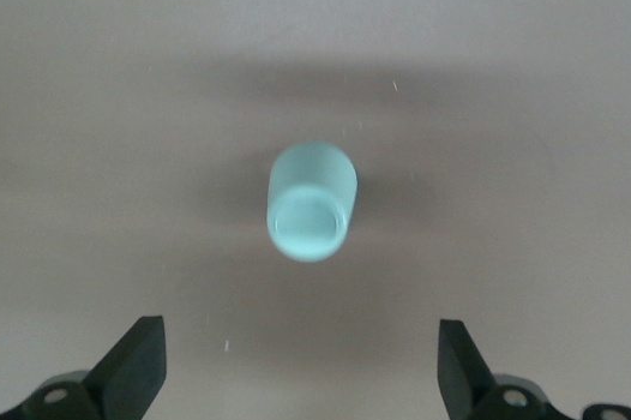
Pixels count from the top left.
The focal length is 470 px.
Vertical misalignment, gripper frame, to the light blue cup at (312, 189): how much and which way? Roughly is fine.
Answer:
Up: 23 mm.
What is the depth gap between the gripper fingertips and the light blue cup at (312, 189), along the approach direction only? Roughly is fine.
Answer:
Approximately 156 mm.
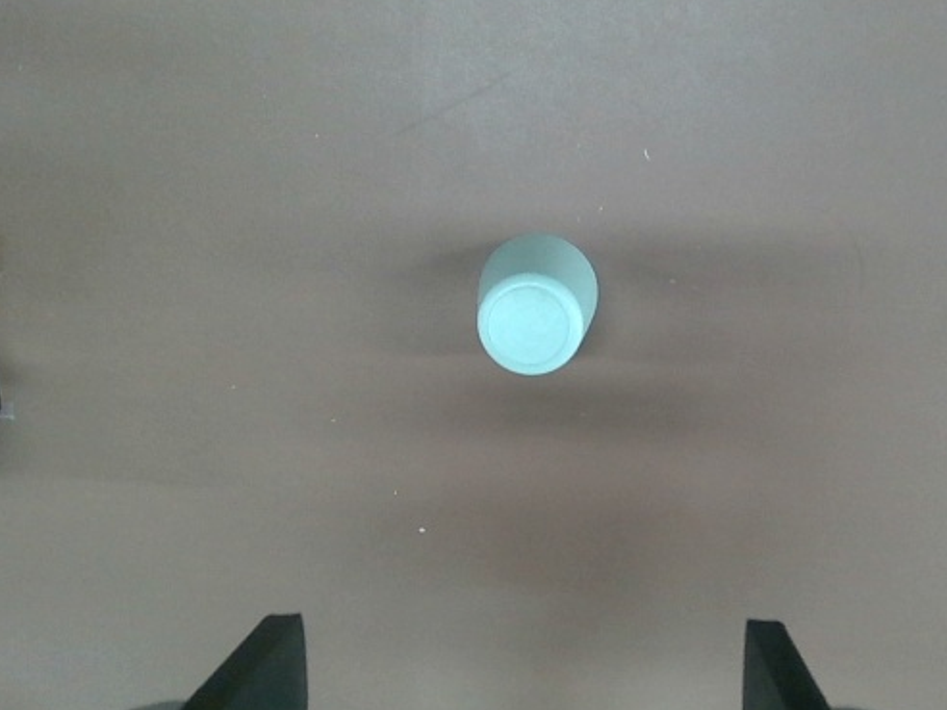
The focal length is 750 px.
Vertical misalignment, gripper frame, to the light blue cup at (536, 285): how much and which way? Roughly is fine.
Answer:
Up: 75 mm.
What is the depth gap between the gripper fingertips and the light blue cup at (536, 285), along the approach direction only? Roughly is fine.
Answer:
Approximately 233 mm.
